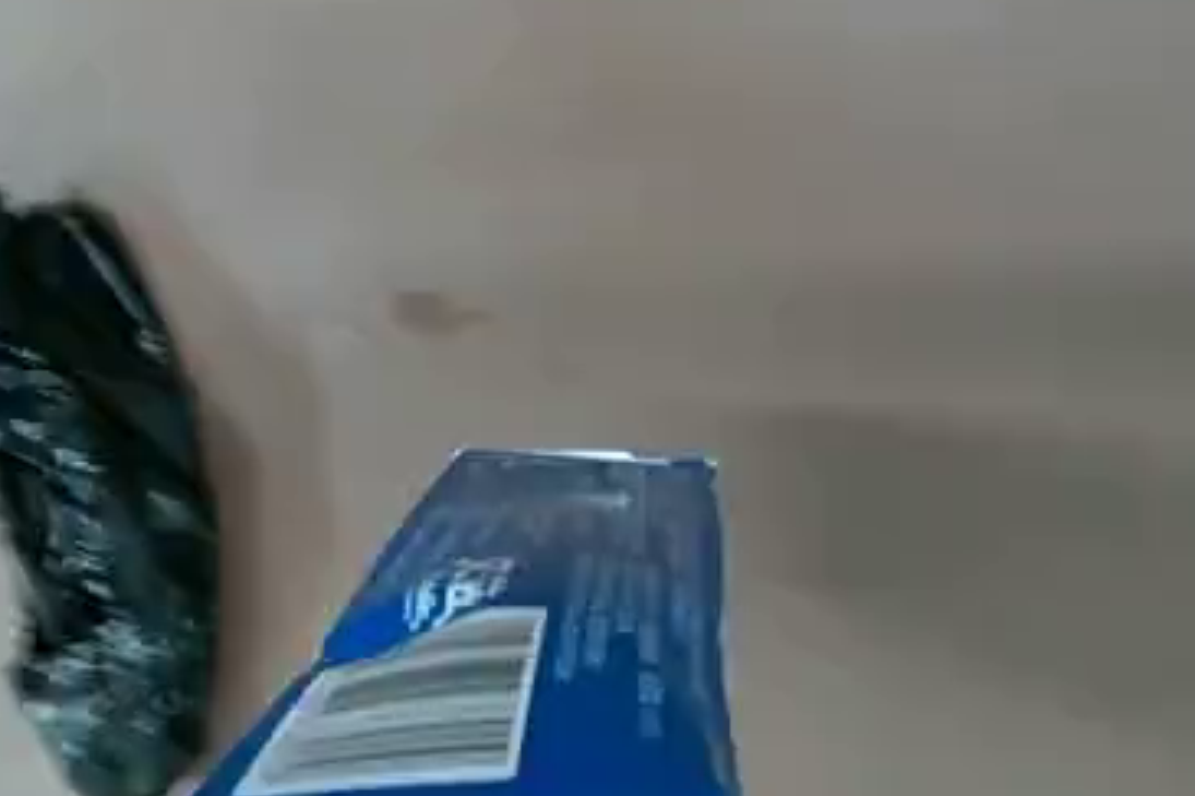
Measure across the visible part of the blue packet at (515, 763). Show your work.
Real size ≈ 4.4 cm
Edge pixels: (217, 763), (735, 763)
Size in the image = 735 - 217 = 518 px
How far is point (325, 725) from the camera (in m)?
0.113
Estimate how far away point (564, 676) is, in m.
0.123
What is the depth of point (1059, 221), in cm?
38.3
